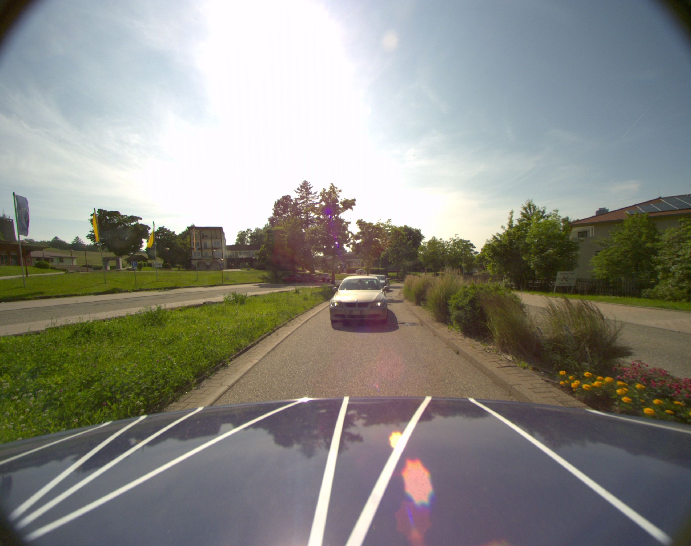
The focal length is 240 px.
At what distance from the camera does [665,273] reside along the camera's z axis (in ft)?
30.5

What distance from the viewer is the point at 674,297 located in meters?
8.70

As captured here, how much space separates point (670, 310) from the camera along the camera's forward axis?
8205 mm

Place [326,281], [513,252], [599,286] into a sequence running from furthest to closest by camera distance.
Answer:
[326,281] → [513,252] → [599,286]

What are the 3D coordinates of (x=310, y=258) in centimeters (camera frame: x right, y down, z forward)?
(-720, -347, 4807)

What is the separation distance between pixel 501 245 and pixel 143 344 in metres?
19.5

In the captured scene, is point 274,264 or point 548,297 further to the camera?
point 274,264

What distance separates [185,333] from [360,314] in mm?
4601

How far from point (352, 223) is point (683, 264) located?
19874 mm

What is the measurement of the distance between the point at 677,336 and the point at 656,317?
2.50m

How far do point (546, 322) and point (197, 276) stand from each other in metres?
40.6

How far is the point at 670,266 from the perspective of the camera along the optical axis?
887cm

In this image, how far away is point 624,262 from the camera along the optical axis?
73.5 feet

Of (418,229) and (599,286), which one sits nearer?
(599,286)

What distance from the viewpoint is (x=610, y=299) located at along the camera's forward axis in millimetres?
11496

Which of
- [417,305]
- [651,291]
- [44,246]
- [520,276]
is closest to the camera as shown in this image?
[417,305]

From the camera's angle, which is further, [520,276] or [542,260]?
[520,276]

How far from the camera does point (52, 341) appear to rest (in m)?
4.40

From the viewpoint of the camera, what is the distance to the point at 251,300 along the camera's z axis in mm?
11319

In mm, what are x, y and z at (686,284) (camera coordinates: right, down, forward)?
(11969, 324, 8549)

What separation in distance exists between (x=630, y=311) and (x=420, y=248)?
58770mm

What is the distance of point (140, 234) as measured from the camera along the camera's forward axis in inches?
2991

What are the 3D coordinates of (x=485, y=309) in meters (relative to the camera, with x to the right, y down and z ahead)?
(2.34, 0.57, 4.09)
